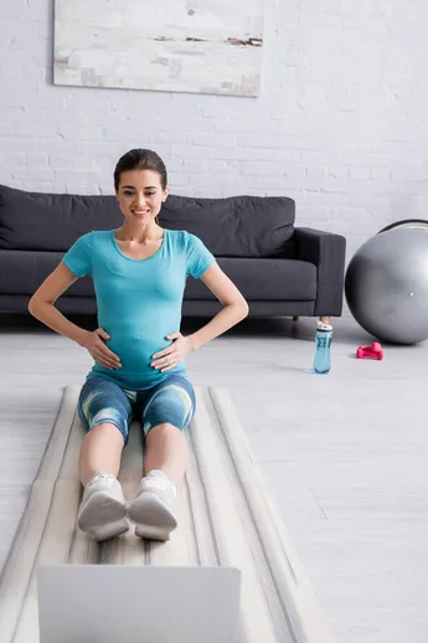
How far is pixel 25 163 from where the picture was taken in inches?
188

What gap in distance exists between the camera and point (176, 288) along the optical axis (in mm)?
2390

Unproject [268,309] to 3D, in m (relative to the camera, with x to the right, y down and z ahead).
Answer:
(0.28, -0.06, 4.20)

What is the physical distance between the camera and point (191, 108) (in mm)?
4824

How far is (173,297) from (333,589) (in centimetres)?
101

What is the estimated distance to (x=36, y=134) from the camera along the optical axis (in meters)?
4.75

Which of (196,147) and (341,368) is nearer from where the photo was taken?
(341,368)

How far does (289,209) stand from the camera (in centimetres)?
468

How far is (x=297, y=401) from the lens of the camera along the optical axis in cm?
306

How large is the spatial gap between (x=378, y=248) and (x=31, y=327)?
1.82m

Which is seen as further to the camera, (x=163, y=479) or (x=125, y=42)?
(x=125, y=42)

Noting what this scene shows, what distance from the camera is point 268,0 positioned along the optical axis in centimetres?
477

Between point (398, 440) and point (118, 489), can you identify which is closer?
point (118, 489)

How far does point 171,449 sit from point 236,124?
3.25m

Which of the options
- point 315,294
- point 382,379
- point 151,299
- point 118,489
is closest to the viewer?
point 118,489

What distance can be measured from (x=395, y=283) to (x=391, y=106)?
1.52 metres

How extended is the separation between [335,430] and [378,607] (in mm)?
1170

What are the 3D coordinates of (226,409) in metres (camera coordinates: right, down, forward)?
(0.04, 0.30, 2.83)

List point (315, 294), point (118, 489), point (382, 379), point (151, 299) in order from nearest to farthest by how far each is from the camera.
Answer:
1. point (118, 489)
2. point (151, 299)
3. point (382, 379)
4. point (315, 294)

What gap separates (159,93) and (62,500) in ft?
10.9

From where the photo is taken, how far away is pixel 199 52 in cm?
473

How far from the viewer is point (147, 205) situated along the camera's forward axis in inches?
90.7

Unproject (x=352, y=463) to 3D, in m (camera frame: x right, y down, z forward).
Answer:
(0.41, 0.42, 2.42)
